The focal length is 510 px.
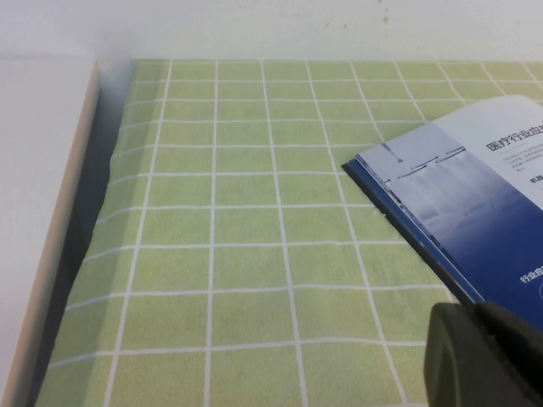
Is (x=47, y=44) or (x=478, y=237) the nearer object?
(x=478, y=237)

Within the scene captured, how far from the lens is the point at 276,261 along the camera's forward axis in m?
0.352

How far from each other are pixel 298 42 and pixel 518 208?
0.326 metres

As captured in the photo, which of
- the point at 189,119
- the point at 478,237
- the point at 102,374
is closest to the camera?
the point at 102,374

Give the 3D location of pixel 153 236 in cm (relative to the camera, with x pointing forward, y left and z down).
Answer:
(36.6, 8.2, 1.9)

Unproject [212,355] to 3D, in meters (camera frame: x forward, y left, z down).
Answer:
(0.292, 0.032, 0.083)

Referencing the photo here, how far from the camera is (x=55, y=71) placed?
55.9 cm

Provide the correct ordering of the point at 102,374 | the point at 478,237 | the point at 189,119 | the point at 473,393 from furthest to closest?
the point at 189,119 > the point at 478,237 > the point at 102,374 > the point at 473,393

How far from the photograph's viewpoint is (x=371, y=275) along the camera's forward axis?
34.5 centimetres

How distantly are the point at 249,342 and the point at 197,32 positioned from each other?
396mm

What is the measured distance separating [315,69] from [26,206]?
35.5cm

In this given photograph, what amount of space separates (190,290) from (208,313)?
22 mm

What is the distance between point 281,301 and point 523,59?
0.483 meters

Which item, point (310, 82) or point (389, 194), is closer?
point (389, 194)

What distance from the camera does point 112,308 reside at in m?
0.315

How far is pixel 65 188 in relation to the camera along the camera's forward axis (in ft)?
1.341

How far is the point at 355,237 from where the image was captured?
14.74 inches

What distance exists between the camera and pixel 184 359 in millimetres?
290

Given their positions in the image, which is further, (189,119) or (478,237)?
(189,119)

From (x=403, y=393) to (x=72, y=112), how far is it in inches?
15.34

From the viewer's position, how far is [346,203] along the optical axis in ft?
1.329

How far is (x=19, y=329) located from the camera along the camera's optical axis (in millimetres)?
300

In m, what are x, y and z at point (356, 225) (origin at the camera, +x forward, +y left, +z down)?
(0.385, -0.066, 0.012)
